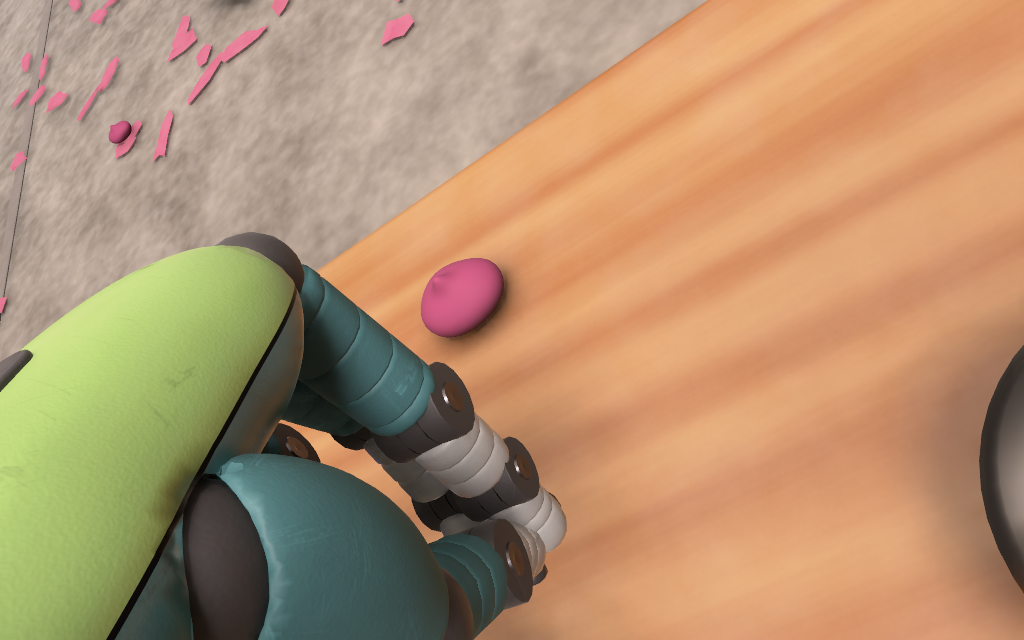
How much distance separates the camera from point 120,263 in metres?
2.42

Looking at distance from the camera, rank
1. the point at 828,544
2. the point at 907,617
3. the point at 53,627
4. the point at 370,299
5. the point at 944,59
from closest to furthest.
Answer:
the point at 53,627 → the point at 907,617 → the point at 828,544 → the point at 944,59 → the point at 370,299

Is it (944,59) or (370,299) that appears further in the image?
(370,299)

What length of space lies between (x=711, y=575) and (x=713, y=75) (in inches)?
9.54

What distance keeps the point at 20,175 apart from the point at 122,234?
966mm

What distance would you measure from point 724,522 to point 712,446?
3.1 cm

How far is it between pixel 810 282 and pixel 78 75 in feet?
11.55

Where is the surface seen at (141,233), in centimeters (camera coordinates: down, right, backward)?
(-24.8, -106.2, -242.9)

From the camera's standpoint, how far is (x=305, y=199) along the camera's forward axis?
203.6 centimetres

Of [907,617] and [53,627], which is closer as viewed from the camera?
[53,627]

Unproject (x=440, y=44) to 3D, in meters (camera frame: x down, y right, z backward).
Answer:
(-0.647, -0.168, -1.991)

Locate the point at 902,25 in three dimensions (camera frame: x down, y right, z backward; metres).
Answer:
(-0.130, 0.172, -0.374)

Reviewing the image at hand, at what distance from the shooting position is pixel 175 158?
2505 millimetres

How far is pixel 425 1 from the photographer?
6.900ft

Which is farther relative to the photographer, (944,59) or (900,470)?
(944,59)

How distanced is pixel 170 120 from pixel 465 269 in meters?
2.48

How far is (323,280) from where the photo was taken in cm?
15.0

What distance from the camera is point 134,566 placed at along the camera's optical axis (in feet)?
0.27

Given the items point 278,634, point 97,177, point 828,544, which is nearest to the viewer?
point 278,634

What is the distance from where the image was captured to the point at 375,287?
0.50 meters

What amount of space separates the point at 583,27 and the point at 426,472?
1681 millimetres

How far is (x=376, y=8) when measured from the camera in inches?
87.41

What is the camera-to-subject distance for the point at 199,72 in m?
2.66
